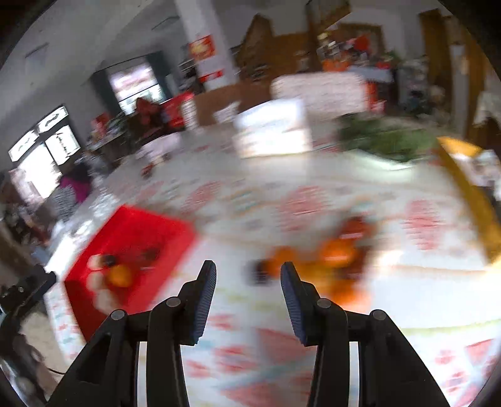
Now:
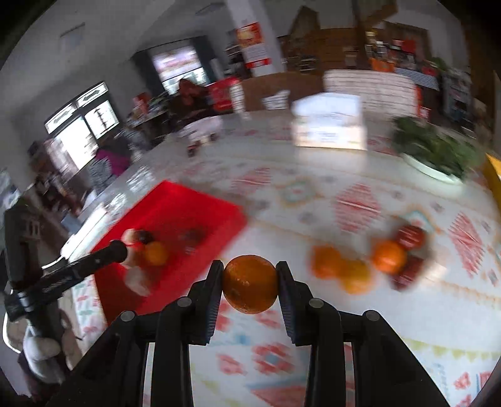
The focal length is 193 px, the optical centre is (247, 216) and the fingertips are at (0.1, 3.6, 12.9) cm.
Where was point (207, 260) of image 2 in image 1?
[165, 277]
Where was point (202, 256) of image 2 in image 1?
[159, 274]
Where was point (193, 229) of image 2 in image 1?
[151, 249]
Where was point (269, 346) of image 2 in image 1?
[233, 348]
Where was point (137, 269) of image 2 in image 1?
[107, 292]
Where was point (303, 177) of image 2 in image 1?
[249, 186]
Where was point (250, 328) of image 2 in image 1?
[212, 333]
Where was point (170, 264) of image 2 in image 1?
[133, 284]
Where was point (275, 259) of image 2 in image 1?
[225, 267]
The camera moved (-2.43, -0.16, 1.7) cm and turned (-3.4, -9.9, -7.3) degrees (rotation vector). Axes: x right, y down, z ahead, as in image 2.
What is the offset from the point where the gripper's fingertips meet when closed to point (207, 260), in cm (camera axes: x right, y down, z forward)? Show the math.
Same point in image 1: (165, 277)
Lens distortion: too large to triangulate
Estimated depth ≈ 22.2 cm
Right of the camera ≈ -4.7 cm
Down from the camera ≈ 5.3 cm
Offset = (right, down, depth) - fingertips = (-4.7, 5.3, 22.2) - (0.1, 3.6, 12.9) = (-4.8, 1.7, 9.3) cm
Between the fingers? no
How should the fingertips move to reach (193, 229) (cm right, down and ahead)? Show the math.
Same point in image 1: (151, 249)
Lens distortion: too large to triangulate
Estimated depth ≈ 25.4 cm
Right of the camera ≈ -7.3 cm
Down from the camera ≈ 1.8 cm
Offset = (right, down, depth) - fingertips = (-7.3, 1.8, 25.4) - (0.1, 3.6, 12.9) = (-7.4, -1.8, 12.5) cm
Between the fingers? no
